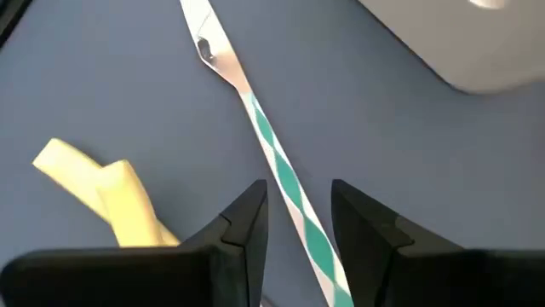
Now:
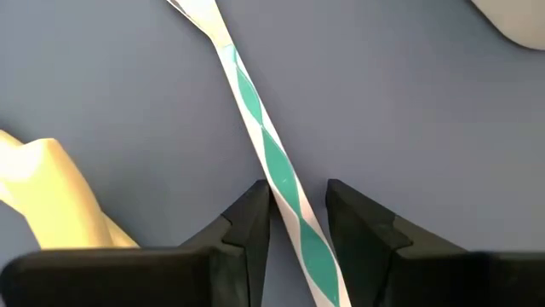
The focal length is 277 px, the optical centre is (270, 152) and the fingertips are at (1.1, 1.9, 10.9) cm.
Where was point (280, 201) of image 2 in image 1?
[289, 205]
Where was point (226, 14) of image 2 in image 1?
[246, 70]
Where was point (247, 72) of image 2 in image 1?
[261, 110]
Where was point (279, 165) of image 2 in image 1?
[287, 175]
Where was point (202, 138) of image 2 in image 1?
[230, 159]
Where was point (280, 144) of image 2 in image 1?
[287, 160]
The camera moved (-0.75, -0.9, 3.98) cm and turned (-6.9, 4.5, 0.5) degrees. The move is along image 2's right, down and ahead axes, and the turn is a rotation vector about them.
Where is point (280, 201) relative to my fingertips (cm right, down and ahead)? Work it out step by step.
In image 1: (289, 205)
Lens distortion: small
Corrected for the turn = (289, 205) rotated by (6.9, -4.5, -0.5) degrees = (267, 171)
Disparity in y = 171 - 201 = -30 px
Pixels from centre = 171 - 152 = 19 px
Depth = (focal length * move down - pixels from centre * move ahead) / disparity = (277 * (-0.9) - 19 * 3.98) / (-30) = (-249.3 - 75.62) / (-30) = -324.92 / (-30) = 10.8 cm
Right of the camera = (x - centre x) * depth / focal length = (280 - 270) * 10.8 / 277 = 0.4 cm
Down from the camera = (y - centre y) * depth / focal length = (201 - 152) * 10.8 / 277 = 1.9 cm
From the fingertips = (right, down, depth) - fingertips = (0.4, 1.9, 10.8) - (1.1, 1.9, 10.9) = (-0.7, 0.0, -0.1) cm
Between the fingers? yes
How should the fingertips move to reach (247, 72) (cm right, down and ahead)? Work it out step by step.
In image 1: (261, 110)
Lens distortion: small
Corrected for the turn = (261, 110) rotated by (6.9, -4.5, -0.5) degrees = (238, 75)
Disparity in x = 238 - 247 = -9 px, too small to triangulate
Depth by eye ~ 10.5 cm
Right of the camera = (x - centre x) * depth / focal length = (247 - 270) * 10.5 / 277 = -0.9 cm
Down from the camera = (y - centre y) * depth / focal length = (72 - 152) * 10.5 / 277 = -3.0 cm
From the fingertips = (right, down, depth) - fingertips = (-0.9, -3.0, 10.5) - (1.1, 1.9, 10.9) = (-2.0, -4.9, -0.4) cm
Between the fingers? no
